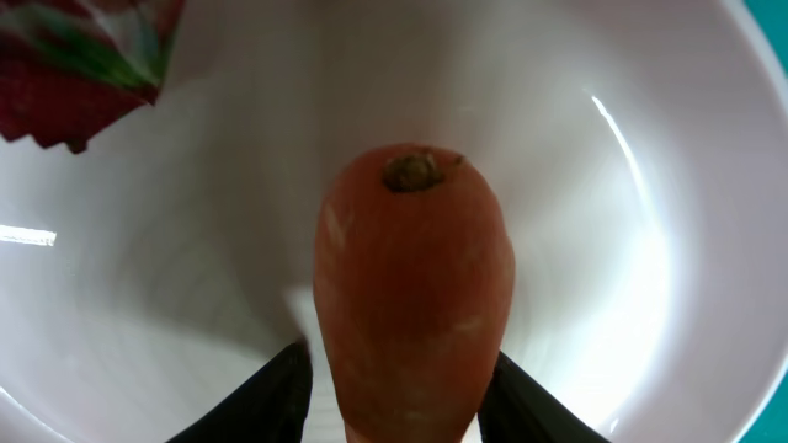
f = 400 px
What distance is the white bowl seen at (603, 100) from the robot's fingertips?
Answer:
71 mm
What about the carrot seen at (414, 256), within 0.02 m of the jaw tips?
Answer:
no
